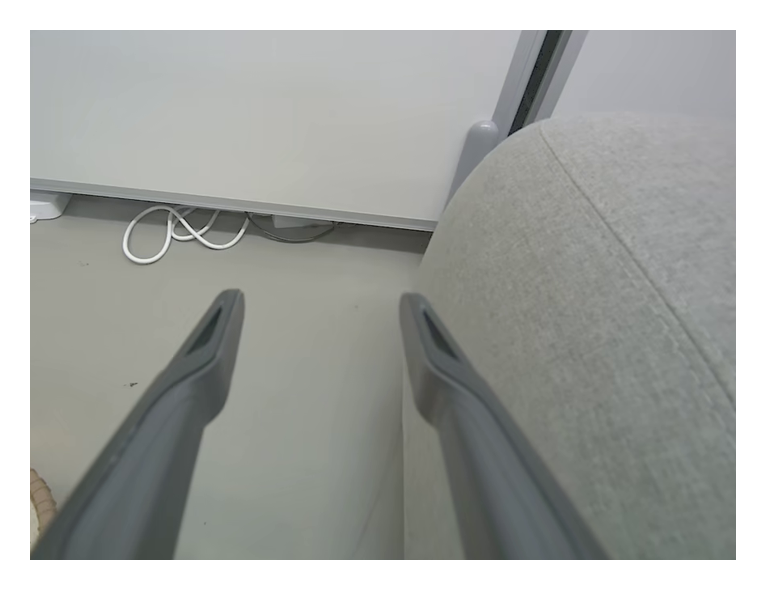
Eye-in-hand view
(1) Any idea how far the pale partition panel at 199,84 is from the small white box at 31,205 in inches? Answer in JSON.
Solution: {"result_in": 15.4}
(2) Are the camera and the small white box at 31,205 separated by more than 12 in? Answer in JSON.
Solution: {"result": true}
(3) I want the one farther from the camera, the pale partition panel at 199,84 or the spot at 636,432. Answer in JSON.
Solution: {"result": "pale partition panel at 199,84"}
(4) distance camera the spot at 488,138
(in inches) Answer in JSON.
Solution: {"result_in": 21.6}
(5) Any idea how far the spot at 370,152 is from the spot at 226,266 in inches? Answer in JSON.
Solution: {"result_in": 11.0}
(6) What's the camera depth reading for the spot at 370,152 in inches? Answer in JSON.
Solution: {"result_in": 22.0}
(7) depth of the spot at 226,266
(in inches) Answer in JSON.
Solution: {"result_in": 23.6}
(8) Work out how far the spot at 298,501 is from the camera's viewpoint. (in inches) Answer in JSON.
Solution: {"result_in": 15.2}
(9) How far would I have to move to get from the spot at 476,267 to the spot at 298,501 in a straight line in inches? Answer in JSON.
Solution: {"result_in": 11.7}
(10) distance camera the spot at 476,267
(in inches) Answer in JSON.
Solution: {"result_in": 9.3}
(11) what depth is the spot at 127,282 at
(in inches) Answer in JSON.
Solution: {"result_in": 21.0}
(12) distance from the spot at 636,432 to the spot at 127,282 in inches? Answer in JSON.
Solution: {"result_in": 24.0}
